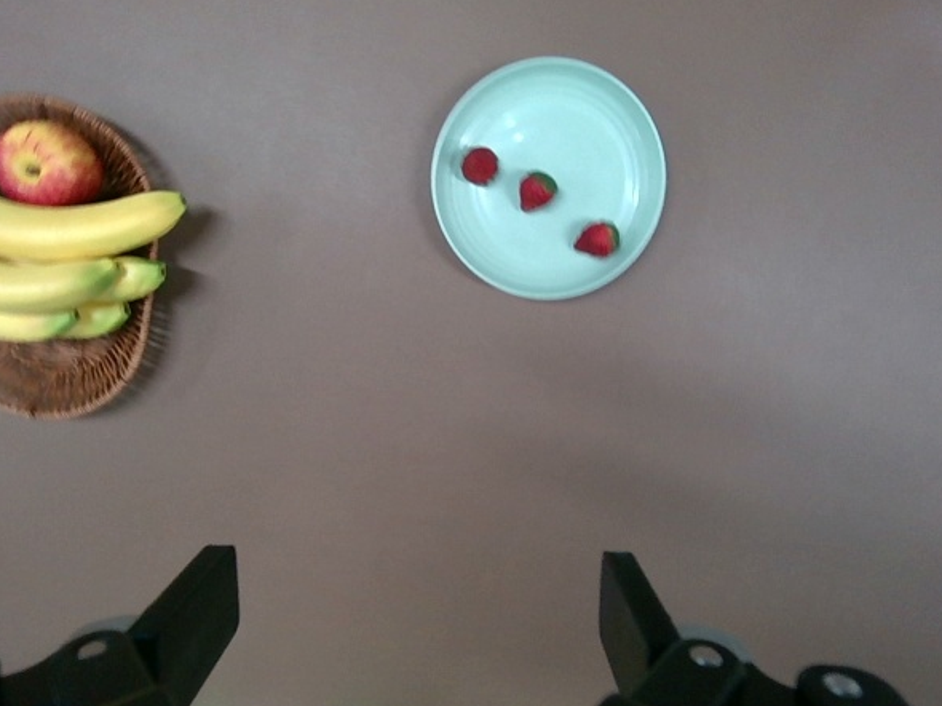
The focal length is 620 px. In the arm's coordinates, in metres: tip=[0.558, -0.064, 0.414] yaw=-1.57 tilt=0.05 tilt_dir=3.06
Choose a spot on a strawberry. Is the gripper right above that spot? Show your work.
Strawberry: pixel (601, 238)
Spot straight below the gripper: (449, 357)
Offset right in the picture ≈ 0.132 m
Offset up in the picture ≈ 0.104 m
Picture right, in the arm's axes = (cos(yaw), sin(yaw)) = (cos(-1.57), sin(-1.57)) = (0.001, -1.000)
Picture up, in the arm's axes = (-sin(yaw), cos(yaw)) = (1.000, 0.001)
Move = offset right × picture right + offset up × picture up = 0.132 × (0.001, -1.000) + 0.104 × (1.000, 0.001) = (0.104, -0.132) m
Target = tip + move = (0.558, -0.064) + (0.104, -0.132) = (0.662, -0.196) m
Length of the move = √(0.104² + (-0.132)²) = 0.168 m
Lined up (within 0.02 m)? 0.168 ≥ 0.02, so no
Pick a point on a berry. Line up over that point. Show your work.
Berry: pixel (479, 166)
Spot straight below the gripper: (449, 357)
Offset right in the picture ≈ 0.030 m
Offset up in the picture ≈ 0.166 m
Picture right, in the arm's axes = (cos(yaw), sin(yaw)) = (cos(-1.57), sin(-1.57)) = (0.001, -1.000)
Picture up, in the arm's axes = (-sin(yaw), cos(yaw)) = (1.000, 0.001)
Move = offset right × picture right + offset up × picture up = 0.030 × (0.001, -1.000) + 0.166 × (1.000, 0.001) = (0.166, -0.030) m
Target = tip + move = (0.558, -0.064) + (0.166, -0.030) = (0.724, -0.094) m
Length of the move = √(0.166² + (-0.030)²) = 0.169 m
Already lined up (within 0.02 m)? 0.169 ≥ 0.02, so no
